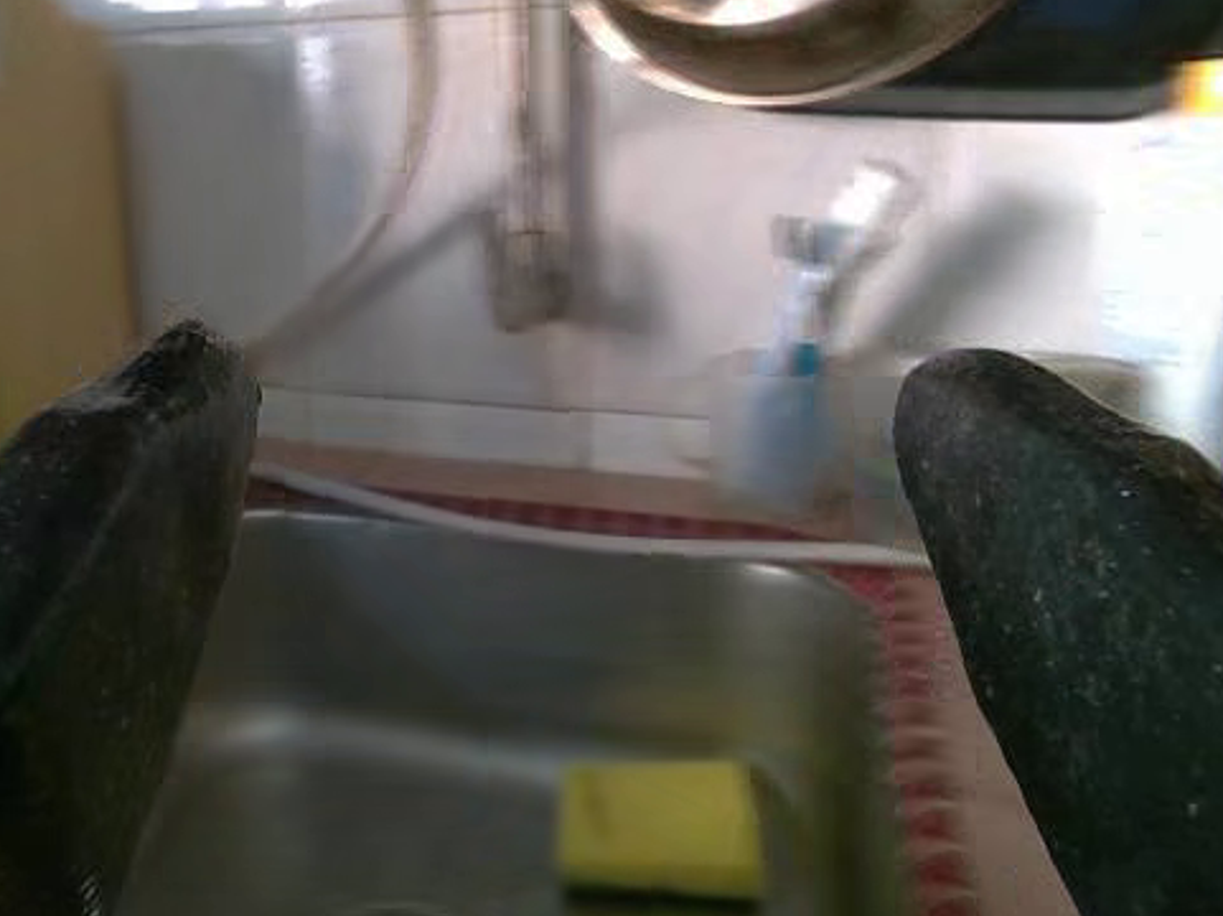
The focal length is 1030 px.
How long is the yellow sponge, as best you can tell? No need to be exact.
Around 9 centimeters

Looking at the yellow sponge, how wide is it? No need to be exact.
Around 6 centimeters

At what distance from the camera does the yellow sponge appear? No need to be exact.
Around 49 centimeters

